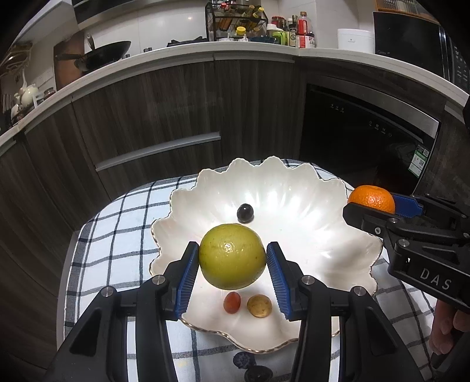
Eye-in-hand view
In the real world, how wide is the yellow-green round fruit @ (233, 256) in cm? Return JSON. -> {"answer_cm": 4}
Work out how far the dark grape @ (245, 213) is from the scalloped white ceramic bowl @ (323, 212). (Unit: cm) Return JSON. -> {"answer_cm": 12}
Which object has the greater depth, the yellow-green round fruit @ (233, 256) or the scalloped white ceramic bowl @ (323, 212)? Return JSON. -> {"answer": "scalloped white ceramic bowl"}
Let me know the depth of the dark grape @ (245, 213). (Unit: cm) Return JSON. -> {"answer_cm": 27}
